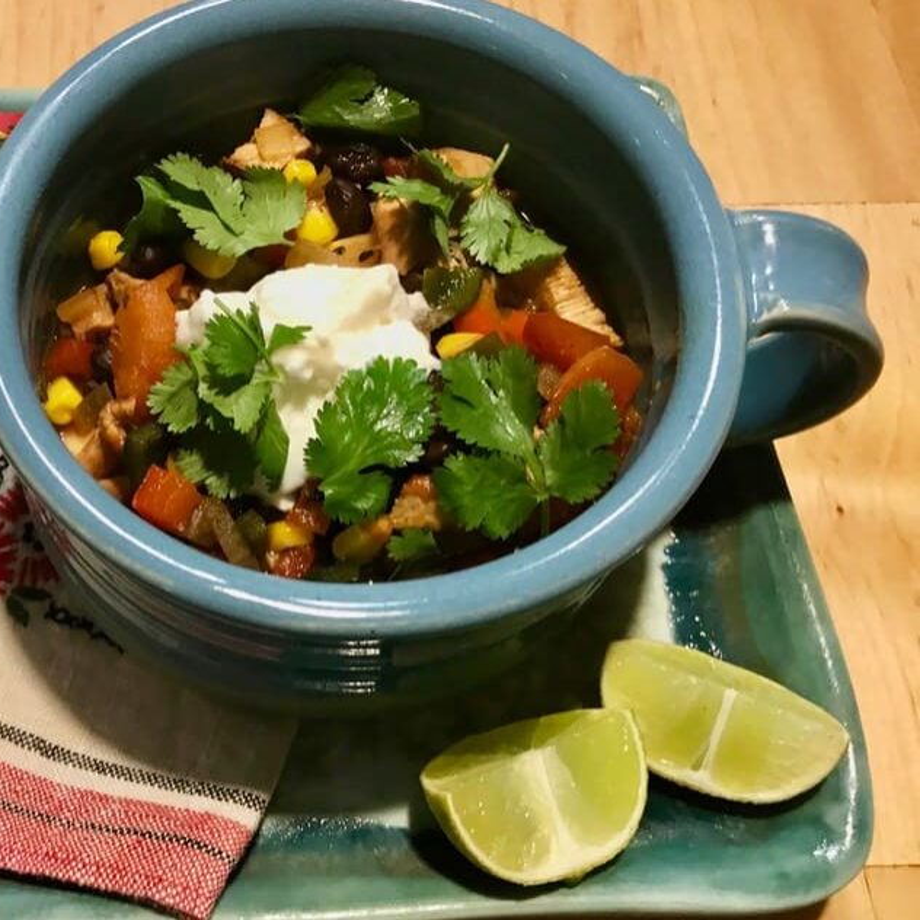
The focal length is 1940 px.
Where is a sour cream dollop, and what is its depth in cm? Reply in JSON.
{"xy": [326, 344], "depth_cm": 34.2}
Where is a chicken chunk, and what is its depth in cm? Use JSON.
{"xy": [564, 296], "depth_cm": 36.3}
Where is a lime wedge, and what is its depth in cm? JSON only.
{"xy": [719, 724], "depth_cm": 35.1}
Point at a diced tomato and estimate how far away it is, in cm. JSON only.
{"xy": [143, 342], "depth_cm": 34.9}
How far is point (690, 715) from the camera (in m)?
0.352
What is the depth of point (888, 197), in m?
0.473
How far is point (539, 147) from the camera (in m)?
0.362
